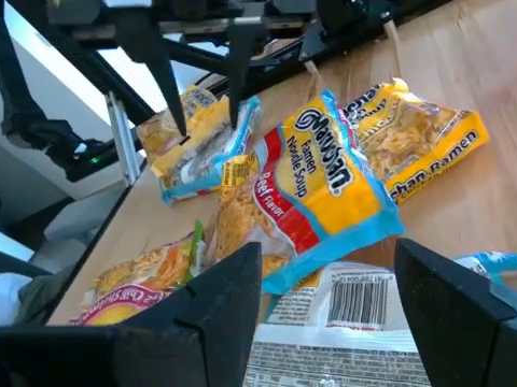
jaw alignment to the silvery packet located at (349, 306): Right: 1.5 cm / down: 5.4 cm.
the silvery packet located at (349, 306) distance to camera: 16.8 cm.
